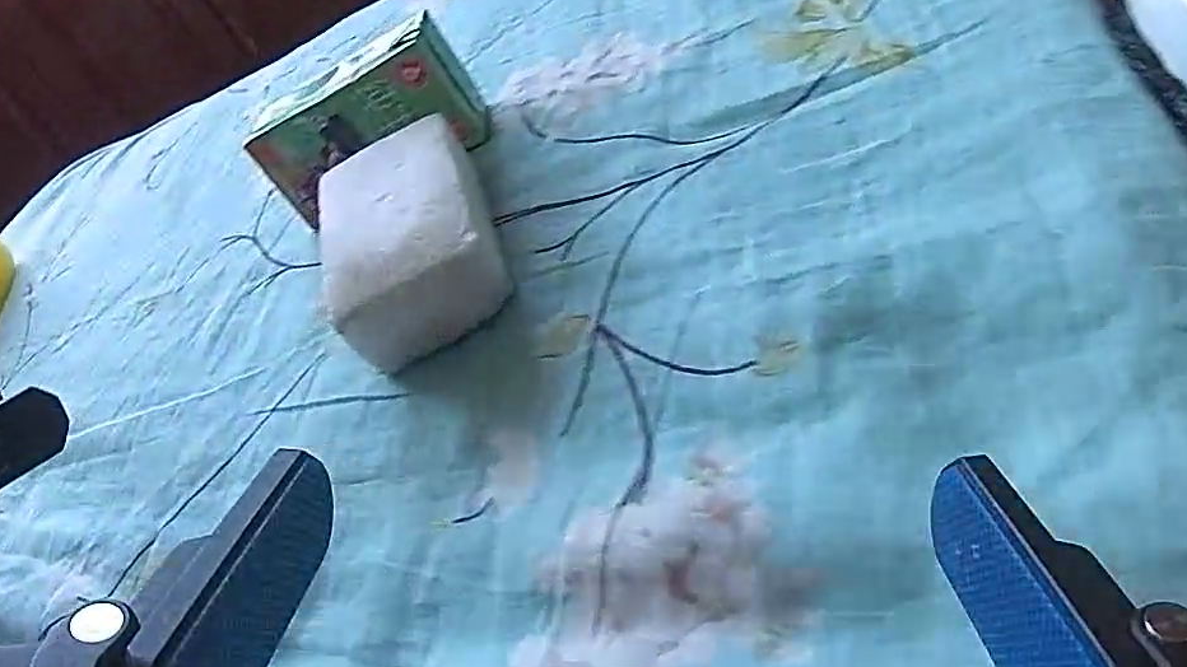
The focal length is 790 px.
> How broad is the white foam block at [414, 265], in meters?
0.053
> Identify the one closer to the camera: the green carton at [406, 75] or the white foam block at [414, 265].
white foam block
